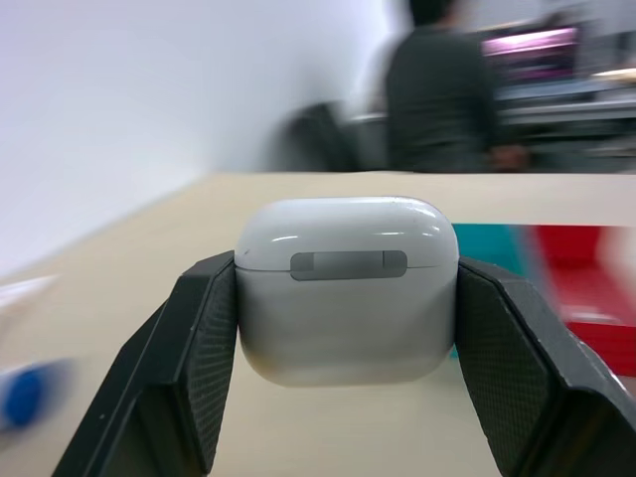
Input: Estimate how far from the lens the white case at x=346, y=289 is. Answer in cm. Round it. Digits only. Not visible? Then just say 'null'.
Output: 9
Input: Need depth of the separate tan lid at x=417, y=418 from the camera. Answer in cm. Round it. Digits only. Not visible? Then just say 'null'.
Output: null
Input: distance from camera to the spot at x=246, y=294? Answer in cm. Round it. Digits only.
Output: 9
